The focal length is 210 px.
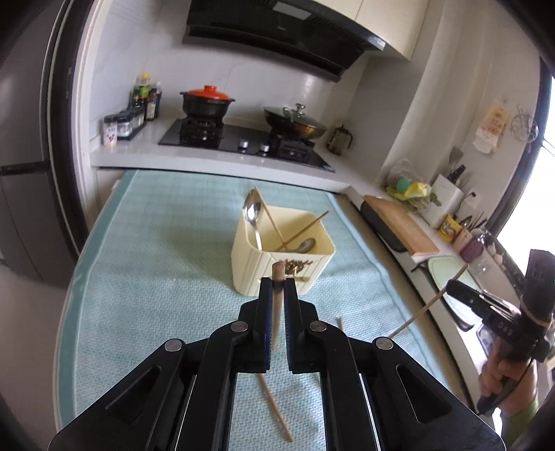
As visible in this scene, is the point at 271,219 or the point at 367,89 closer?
the point at 271,219

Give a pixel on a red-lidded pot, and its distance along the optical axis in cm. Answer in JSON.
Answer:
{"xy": [206, 101], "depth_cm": 71.2}

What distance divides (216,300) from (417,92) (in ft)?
3.814

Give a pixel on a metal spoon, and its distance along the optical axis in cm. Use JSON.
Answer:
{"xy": [251, 211], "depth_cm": 39.1}

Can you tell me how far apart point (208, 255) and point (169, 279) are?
0.351 feet

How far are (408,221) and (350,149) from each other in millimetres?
645

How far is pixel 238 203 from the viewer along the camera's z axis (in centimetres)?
61.7

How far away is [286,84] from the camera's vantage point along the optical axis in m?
1.031

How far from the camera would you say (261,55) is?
0.822 m

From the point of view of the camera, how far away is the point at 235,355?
0.068 m

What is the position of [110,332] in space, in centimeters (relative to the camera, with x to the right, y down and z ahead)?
(-26.8, 16.7, 24.0)

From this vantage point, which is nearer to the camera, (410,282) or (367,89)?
(410,282)

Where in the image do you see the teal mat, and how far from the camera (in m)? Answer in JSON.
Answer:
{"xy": [156, 260], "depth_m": 0.382}

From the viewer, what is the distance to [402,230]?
651 mm

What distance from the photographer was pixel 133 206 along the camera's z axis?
1.541 ft

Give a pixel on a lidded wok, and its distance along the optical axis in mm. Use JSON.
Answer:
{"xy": [295, 121], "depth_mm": 811}

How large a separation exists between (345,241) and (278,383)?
46.9 centimetres

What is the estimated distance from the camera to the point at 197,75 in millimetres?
866

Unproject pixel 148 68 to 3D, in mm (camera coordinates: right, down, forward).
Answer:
(-673, -853, 741)

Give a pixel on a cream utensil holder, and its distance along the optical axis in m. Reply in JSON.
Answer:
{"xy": [250, 263], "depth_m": 0.338}

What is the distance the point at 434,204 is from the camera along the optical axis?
849 mm

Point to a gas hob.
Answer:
[242,138]

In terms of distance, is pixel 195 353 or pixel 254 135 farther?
pixel 254 135
